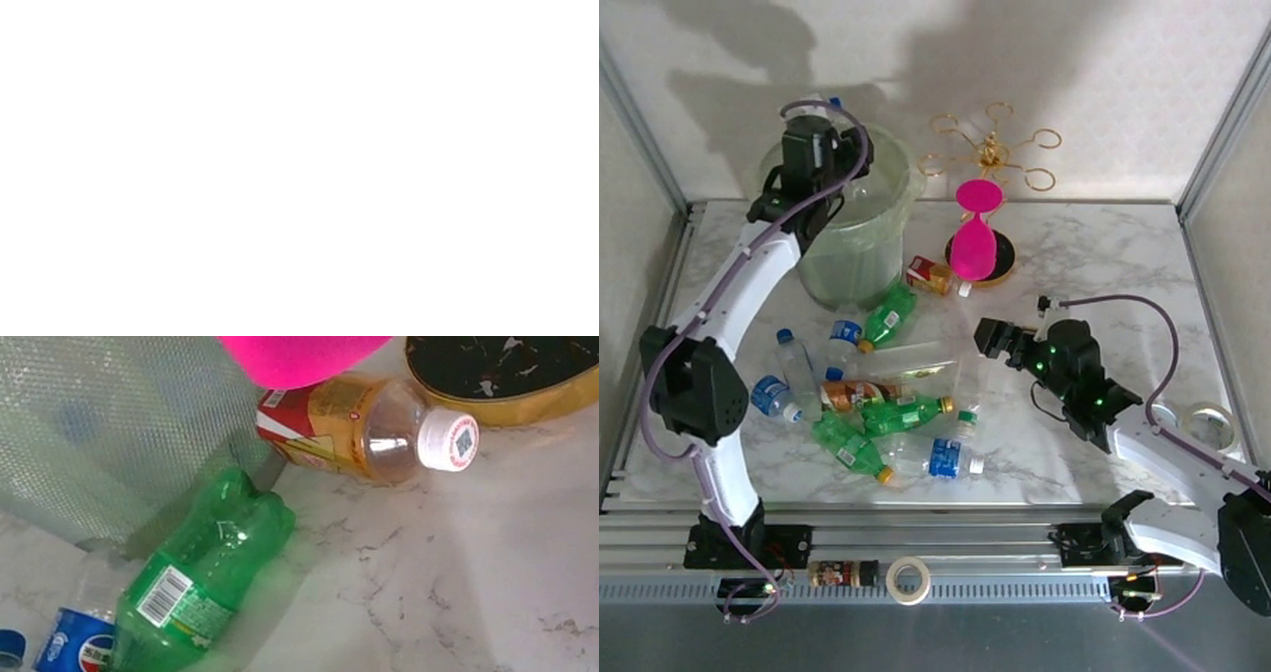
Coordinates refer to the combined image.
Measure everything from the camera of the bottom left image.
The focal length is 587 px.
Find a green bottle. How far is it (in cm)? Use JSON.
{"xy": [198, 573], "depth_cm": 32.7}
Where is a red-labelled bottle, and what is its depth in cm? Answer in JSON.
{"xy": [361, 433], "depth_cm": 30.4}
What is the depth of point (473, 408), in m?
0.315
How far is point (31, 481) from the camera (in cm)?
33.6
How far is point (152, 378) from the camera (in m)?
0.329
